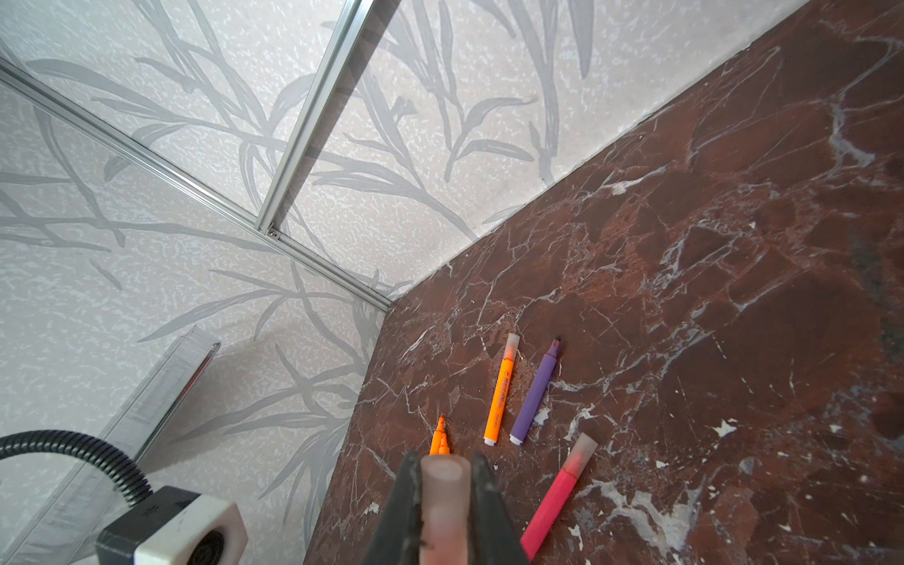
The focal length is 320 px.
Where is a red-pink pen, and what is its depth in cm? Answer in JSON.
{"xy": [563, 485], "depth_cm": 28.1}
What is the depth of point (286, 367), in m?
0.77
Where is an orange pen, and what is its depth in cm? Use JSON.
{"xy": [494, 422], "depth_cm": 38.0}
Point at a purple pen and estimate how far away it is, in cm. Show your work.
Location: (544, 373)
Edges: (514, 443), (559, 339)
Span in the image = √((559 − 514)² + (443 − 339)²) = 113 px
Actual span ≈ 11.9 cm
Depth = focal length × actual span / span in the image = 320 × 11.9 / 113 = 33.7 cm
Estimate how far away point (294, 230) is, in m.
0.84
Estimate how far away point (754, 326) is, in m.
0.24
